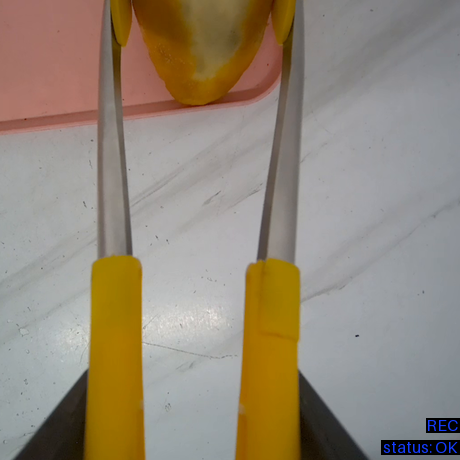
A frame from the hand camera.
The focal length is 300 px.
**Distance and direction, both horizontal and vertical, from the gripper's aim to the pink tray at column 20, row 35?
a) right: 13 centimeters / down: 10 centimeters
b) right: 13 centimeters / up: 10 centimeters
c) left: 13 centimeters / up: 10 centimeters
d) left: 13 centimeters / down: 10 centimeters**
c

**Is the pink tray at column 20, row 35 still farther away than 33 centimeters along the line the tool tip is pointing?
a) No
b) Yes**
a

